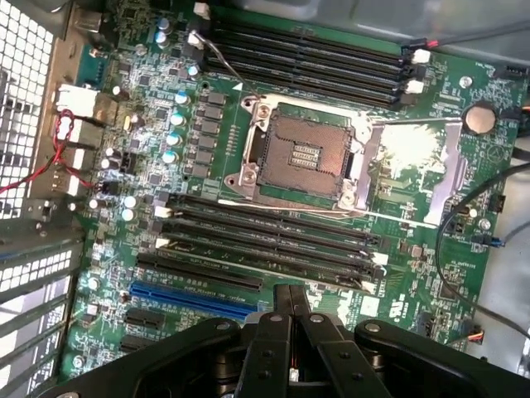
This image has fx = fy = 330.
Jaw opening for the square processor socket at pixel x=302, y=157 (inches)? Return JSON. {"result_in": 2.2}
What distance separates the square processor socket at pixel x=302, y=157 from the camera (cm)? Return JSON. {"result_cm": 22.8}
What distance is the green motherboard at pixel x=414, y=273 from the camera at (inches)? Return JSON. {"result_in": 9.0}
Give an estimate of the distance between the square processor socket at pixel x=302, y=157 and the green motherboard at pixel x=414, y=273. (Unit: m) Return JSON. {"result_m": 0.114}
